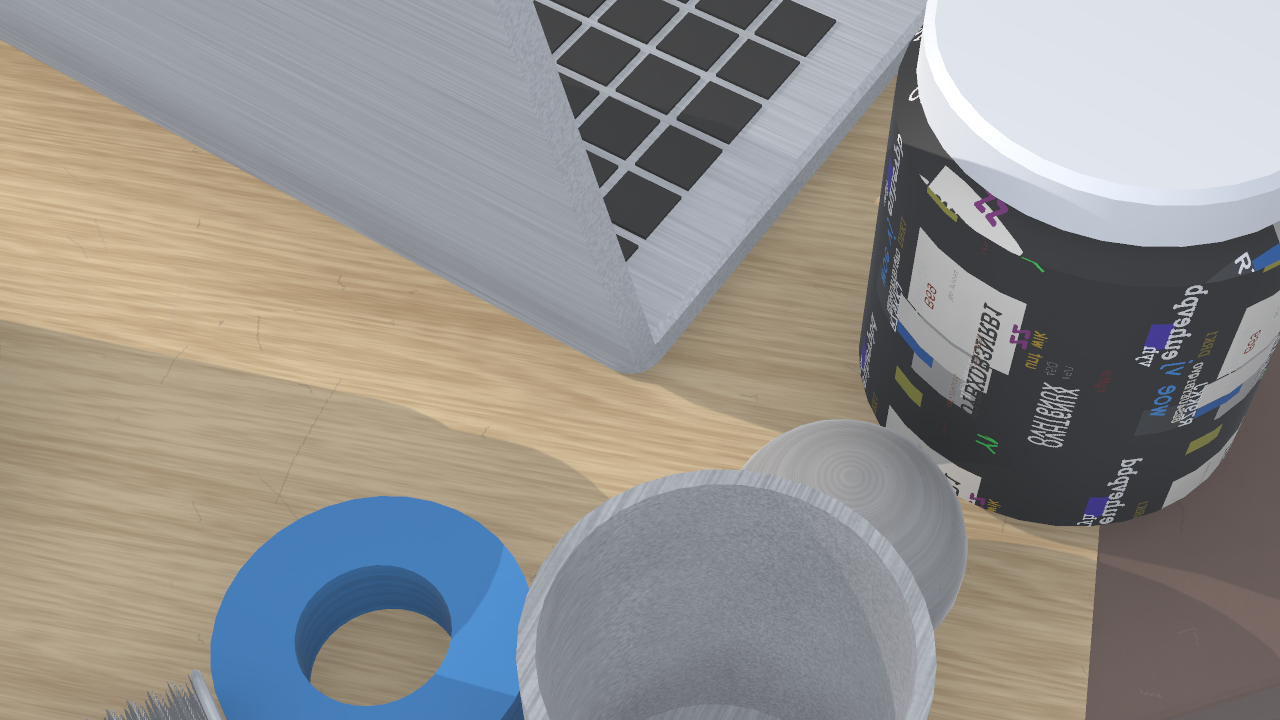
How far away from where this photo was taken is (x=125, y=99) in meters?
0.47

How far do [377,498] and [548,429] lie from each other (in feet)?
0.16

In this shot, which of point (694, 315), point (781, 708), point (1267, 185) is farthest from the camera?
point (694, 315)

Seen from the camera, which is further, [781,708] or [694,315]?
[694,315]

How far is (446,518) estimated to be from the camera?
1.216 ft

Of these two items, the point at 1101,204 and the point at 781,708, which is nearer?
the point at 1101,204

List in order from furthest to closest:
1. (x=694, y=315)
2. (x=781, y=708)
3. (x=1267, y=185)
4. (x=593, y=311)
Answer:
(x=694, y=315) > (x=593, y=311) > (x=781, y=708) > (x=1267, y=185)

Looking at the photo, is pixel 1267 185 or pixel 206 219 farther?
pixel 206 219

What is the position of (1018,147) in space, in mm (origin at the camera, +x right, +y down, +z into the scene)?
(67, -38, 309)

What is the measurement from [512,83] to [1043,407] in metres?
0.13

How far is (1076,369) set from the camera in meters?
0.34

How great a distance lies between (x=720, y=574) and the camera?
1.040 ft

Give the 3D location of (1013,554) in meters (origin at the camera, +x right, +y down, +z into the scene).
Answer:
(0.083, 0.043, 0.385)

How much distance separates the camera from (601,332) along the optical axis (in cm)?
39.5

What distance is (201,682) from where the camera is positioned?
330 mm

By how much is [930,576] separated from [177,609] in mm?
163

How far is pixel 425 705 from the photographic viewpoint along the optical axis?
345mm

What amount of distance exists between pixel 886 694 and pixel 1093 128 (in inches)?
4.21

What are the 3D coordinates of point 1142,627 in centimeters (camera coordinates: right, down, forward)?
(10.8, 5.7, 37.4)

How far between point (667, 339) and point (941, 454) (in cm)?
7.3

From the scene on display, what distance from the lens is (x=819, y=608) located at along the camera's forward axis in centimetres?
31.4

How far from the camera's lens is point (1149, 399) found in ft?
1.13

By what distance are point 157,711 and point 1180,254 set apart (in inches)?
8.24
